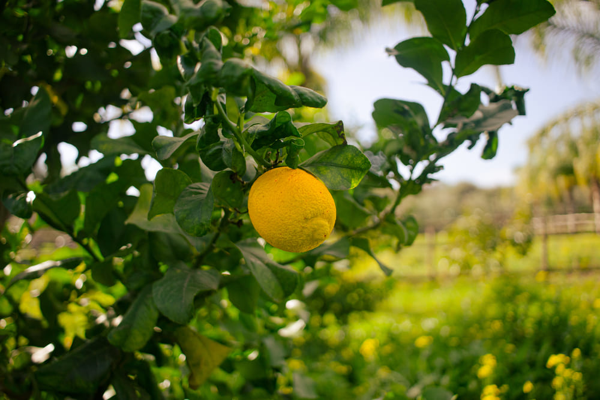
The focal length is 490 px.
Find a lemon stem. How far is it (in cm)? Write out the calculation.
Location: (240, 135)
Endpoints: (215, 102), (264, 166)
Size in the image = √((264 − 215)² + (166 − 102)²) = 81 px
Real size ≈ 6.0 cm
Depth = focal length × real size / size in the image = 490 × 6.0 / 81 = 36.3 cm
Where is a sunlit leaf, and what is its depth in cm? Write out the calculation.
Location: (338, 167)
Endpoints: (300, 165), (370, 167)
Size in the image = √((370 − 300)² + (167 − 165)²) = 70 px
Real size ≈ 5.9 cm
Depth = focal length × real size / size in the image = 490 × 5.9 / 70 = 41.3 cm
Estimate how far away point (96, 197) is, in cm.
59.2
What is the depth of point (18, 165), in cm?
50.7
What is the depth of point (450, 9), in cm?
49.3
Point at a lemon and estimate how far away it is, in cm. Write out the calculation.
Location: (291, 209)
Endpoints: (254, 181), (327, 236)
Size in the image = √((327 − 254)² + (236 − 181)²) = 91 px
Real size ≈ 7.2 cm
Depth = focal length × real size / size in the image = 490 × 7.2 / 91 = 38.8 cm
